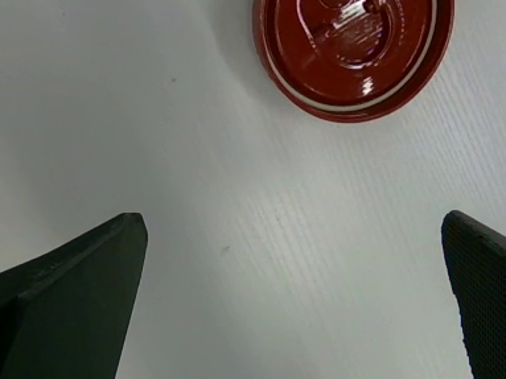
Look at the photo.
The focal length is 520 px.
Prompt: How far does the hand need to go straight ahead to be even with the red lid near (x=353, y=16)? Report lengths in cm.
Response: 17.1cm

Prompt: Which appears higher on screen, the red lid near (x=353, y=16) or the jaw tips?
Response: the red lid near (x=353, y=16)

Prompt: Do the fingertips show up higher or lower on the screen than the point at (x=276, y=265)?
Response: higher

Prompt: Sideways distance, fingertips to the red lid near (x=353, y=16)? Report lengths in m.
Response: 0.036m to the right

